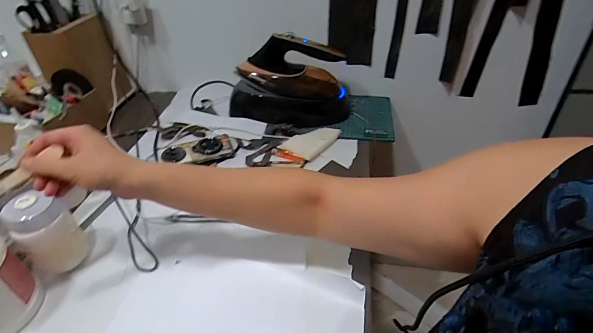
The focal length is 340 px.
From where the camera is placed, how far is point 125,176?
1.188 feet

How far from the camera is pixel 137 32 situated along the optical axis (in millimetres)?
908

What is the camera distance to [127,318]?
0.448m

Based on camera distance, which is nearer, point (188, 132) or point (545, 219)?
point (545, 219)

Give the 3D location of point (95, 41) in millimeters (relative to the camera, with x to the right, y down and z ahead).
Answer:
(-480, -298, 779)

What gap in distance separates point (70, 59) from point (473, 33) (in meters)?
0.967

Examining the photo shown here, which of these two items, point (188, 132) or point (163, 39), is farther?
point (163, 39)

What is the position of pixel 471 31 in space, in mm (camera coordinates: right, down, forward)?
(419, -326, 844)

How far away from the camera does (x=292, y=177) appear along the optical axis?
1.334 feet

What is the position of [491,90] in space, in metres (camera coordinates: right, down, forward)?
(0.508, -0.198, 0.915)

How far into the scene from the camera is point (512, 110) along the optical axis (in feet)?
3.062

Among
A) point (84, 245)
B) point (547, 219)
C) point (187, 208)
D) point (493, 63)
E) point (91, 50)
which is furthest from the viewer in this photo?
point (493, 63)

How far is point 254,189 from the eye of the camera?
1.304ft

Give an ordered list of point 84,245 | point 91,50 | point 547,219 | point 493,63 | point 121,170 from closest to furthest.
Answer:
point 547,219 < point 121,170 < point 84,245 < point 91,50 < point 493,63

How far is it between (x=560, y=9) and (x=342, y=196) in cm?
78.0

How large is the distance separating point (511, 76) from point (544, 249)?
0.844 m

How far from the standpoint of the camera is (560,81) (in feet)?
2.905

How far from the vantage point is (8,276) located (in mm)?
429

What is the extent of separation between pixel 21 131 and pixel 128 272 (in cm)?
30.7

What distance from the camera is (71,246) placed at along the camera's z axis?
20.26 inches

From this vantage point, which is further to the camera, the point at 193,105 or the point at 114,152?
the point at 193,105

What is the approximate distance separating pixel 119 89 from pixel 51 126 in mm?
201

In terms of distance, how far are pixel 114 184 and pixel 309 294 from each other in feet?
0.958
